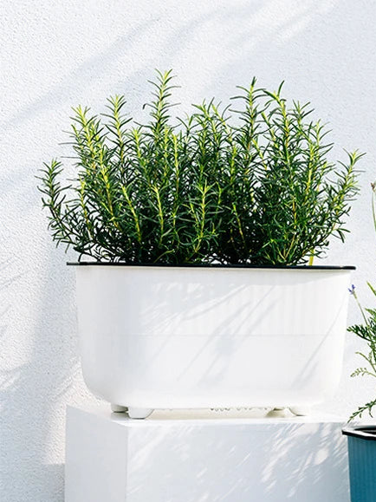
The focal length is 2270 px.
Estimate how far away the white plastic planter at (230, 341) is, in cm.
289.0
